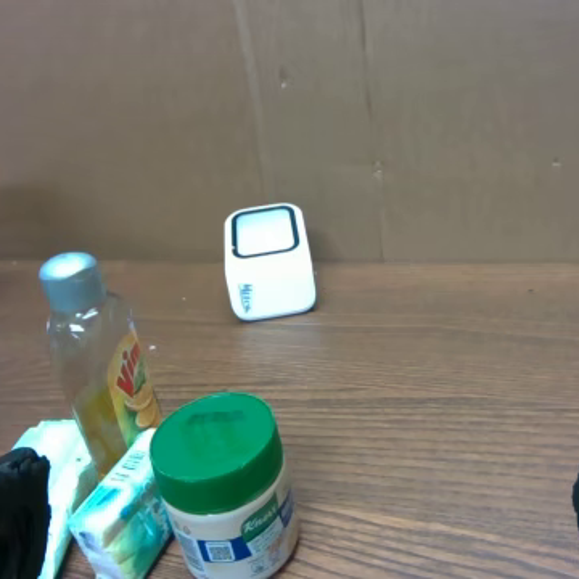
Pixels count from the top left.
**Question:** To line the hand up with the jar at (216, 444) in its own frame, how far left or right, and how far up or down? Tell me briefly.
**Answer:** Go 0.057 metres to the left and 0.110 metres down.

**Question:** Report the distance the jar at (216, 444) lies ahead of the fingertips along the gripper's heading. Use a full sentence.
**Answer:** Measured along the approach axis, the fingertips are short of the jar by 0.134 metres.

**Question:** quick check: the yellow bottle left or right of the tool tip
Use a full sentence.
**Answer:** From the hand's current position, the yellow bottle is to the left.

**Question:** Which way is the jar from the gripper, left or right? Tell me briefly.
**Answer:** The jar lies to the gripper's left.

